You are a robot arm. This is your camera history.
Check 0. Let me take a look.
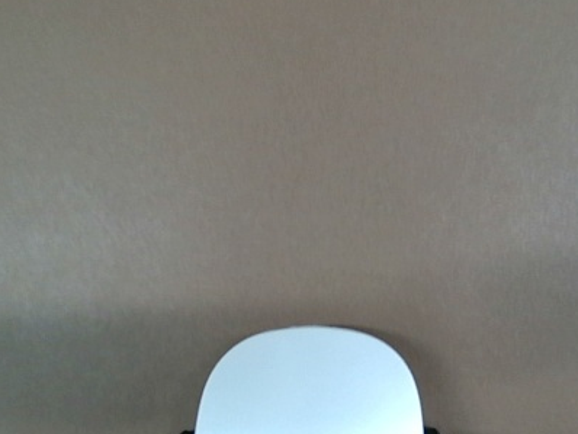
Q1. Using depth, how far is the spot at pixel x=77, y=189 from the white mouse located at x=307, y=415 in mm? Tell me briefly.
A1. About 90 millimetres.

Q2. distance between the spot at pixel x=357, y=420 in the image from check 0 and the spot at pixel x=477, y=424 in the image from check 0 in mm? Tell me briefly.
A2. Best guess: 34 millimetres.

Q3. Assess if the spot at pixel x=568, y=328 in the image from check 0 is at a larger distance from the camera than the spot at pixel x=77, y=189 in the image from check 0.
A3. no

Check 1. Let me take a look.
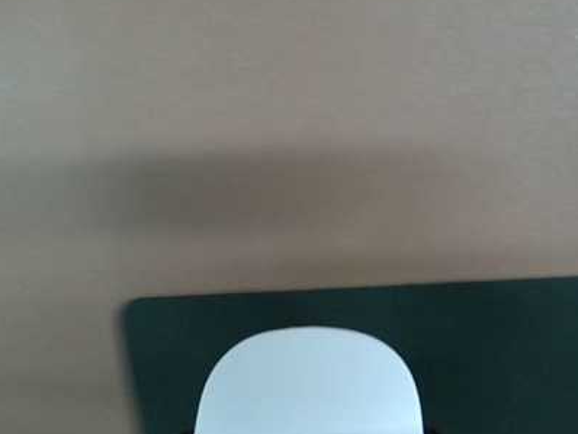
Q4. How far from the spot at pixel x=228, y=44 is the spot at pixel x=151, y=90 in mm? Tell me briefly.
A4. approx 34 millimetres

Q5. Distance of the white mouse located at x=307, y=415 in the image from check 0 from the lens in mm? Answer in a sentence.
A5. It's 137 millimetres away.

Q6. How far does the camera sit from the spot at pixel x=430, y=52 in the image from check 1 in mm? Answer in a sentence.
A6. The depth is 194 millimetres.

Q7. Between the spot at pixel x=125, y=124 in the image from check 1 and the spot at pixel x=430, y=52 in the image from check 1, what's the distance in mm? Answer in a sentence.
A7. I get 115 millimetres.

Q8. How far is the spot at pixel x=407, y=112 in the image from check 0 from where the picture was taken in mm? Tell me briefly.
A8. Roughly 152 millimetres.

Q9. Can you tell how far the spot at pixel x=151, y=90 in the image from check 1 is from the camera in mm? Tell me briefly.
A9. Depth: 215 millimetres.

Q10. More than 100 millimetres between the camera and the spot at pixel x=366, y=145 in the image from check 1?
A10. yes

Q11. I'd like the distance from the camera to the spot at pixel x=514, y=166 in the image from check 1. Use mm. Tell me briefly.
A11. Depth: 196 millimetres.

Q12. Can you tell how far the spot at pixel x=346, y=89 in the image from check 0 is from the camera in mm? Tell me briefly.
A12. About 155 millimetres.

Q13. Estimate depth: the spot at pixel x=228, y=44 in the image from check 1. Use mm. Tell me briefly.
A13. Somewhere near 206 millimetres.

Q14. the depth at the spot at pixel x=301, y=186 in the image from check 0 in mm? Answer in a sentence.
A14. The spot at pixel x=301, y=186 in the image from check 0 sits about 155 millimetres away.

